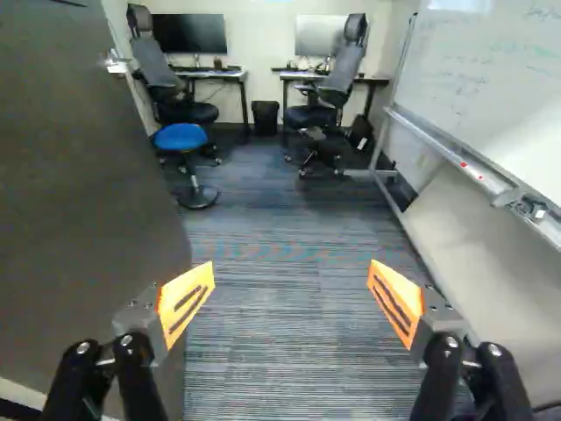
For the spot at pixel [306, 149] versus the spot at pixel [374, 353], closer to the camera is the spot at pixel [374, 353].
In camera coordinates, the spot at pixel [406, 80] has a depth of 144.1 centimeters.
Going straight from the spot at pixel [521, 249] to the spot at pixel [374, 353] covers 73.9 centimeters.
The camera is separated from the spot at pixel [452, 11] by 100.5 centimeters.
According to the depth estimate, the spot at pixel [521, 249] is 81.6 centimeters from the camera.
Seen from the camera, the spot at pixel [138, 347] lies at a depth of 10.0 centimeters.
